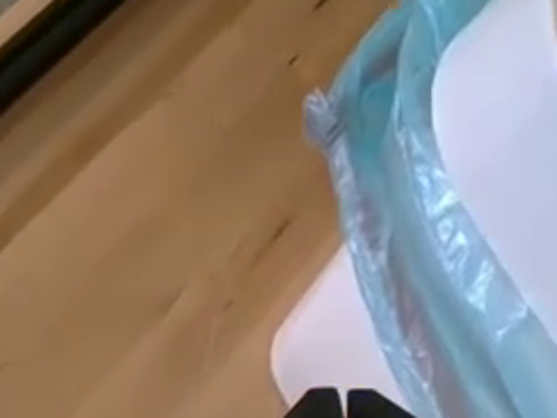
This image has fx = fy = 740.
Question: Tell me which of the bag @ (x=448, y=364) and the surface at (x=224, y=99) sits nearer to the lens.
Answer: the bag @ (x=448, y=364)

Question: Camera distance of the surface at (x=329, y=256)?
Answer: 43.2cm

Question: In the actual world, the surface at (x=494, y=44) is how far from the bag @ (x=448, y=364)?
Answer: 6.9cm

